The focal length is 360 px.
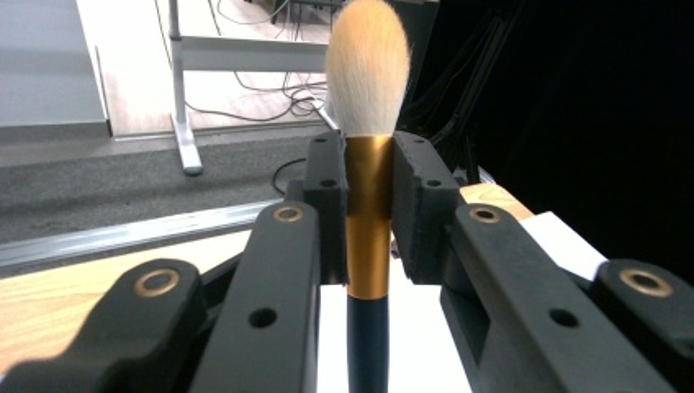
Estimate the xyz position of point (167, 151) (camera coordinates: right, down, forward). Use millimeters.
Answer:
(-733, -185, 1446)

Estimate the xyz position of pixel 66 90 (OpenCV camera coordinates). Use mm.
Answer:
(-1030, -389, 1292)

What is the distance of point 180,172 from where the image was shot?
136.9 centimetres

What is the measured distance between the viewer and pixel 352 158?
0.352ft

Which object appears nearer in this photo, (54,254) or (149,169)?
(54,254)

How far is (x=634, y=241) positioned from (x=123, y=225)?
1.562 metres

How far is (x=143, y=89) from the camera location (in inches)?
69.10

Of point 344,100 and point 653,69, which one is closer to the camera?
point 344,100

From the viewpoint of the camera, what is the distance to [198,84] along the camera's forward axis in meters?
1.903

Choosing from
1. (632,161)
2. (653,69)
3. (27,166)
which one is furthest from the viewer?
(27,166)

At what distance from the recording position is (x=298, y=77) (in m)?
2.228

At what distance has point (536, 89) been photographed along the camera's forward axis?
126.7 centimetres

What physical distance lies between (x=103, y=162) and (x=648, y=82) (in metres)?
1.774

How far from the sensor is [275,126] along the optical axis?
1784mm

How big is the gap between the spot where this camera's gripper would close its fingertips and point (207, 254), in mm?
296

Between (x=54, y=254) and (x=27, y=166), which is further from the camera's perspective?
(x=27, y=166)

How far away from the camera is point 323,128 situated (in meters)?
1.865

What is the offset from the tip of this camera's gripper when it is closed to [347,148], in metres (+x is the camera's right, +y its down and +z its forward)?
(-0.004, -0.010, 0.000)

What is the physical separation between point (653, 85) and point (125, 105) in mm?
1964

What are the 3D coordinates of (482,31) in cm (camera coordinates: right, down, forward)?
(50.2, -61.4, 131.6)

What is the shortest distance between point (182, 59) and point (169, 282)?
1537 millimetres

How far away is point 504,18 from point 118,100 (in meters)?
1.658

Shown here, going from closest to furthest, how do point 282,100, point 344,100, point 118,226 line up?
1. point 344,100
2. point 118,226
3. point 282,100

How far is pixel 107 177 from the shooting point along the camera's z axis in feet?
4.141

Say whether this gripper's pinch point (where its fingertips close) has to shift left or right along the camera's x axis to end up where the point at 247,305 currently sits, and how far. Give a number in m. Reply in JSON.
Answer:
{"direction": "left", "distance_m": 0.020}

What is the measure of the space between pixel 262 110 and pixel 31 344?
5.587ft

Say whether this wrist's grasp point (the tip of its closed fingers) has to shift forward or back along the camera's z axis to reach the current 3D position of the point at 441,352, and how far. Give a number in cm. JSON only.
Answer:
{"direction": "forward", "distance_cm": 20.4}
